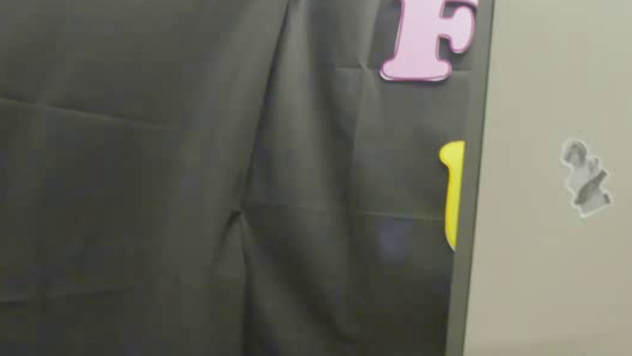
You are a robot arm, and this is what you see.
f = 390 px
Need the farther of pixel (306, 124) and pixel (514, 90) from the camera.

pixel (306, 124)

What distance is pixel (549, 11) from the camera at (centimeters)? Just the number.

26.8

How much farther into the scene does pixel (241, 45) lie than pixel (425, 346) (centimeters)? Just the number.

17.9

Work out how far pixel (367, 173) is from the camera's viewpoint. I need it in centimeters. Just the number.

92.2

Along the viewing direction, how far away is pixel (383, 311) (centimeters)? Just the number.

88.0

